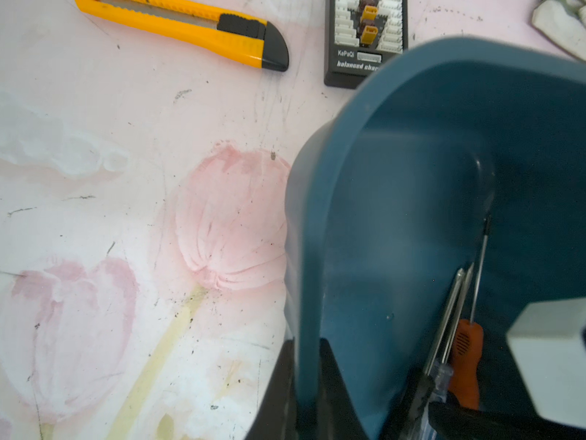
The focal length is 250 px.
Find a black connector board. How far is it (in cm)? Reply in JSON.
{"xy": [364, 25], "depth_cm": 20.2}
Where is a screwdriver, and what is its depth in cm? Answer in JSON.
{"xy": [467, 350], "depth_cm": 17.8}
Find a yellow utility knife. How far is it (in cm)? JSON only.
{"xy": [237, 35], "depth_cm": 18.8}
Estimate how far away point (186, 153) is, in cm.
19.0
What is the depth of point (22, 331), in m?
0.166
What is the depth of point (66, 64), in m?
0.185
